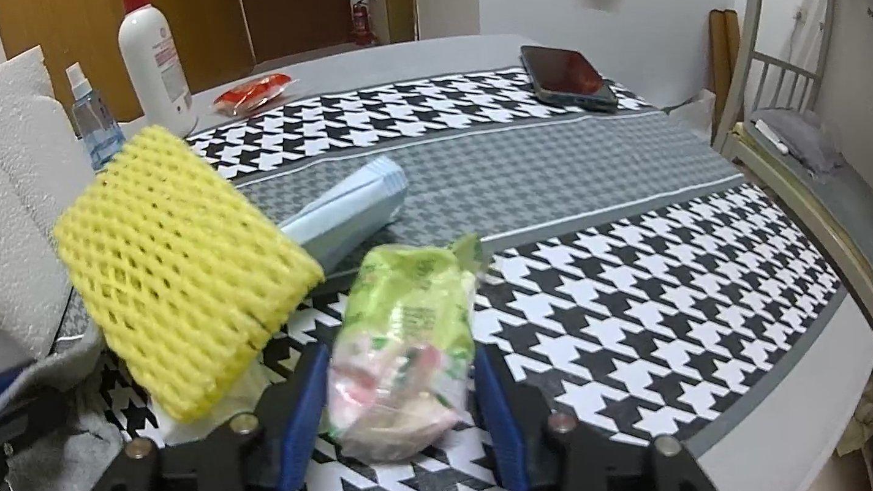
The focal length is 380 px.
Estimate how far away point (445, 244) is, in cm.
18.2
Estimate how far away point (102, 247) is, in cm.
9.6
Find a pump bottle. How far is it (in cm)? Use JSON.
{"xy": [153, 65], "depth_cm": 25.8}
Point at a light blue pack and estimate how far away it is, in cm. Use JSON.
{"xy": [352, 206], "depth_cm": 15.0}
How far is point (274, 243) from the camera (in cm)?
10.8
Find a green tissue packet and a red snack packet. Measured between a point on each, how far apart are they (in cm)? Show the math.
Green tissue packet: at (407, 328), depth ~ 11.1 cm
Red snack packet: at (254, 92), depth ~ 32.0 cm
Gap across the image ~ 22.9 cm
Depth gap = 32.0 - 11.1 = 20.9 cm
Total distance = sqrt(gap across the image**2 + depth gap**2) = sqrt(22.9**2 + 20.9**2) = 31.0 cm
